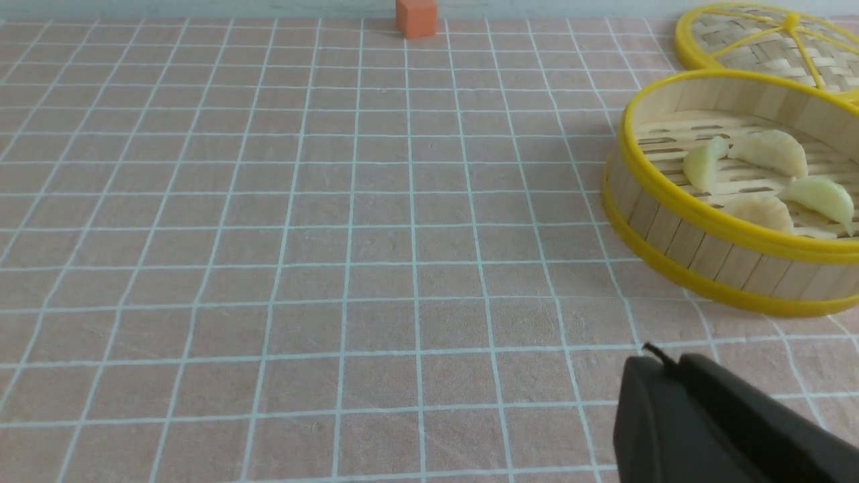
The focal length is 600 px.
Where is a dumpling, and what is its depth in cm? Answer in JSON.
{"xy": [768, 149], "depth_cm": 47.7}
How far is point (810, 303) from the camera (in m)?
0.409
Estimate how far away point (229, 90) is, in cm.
59.0
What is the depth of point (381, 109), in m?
0.578
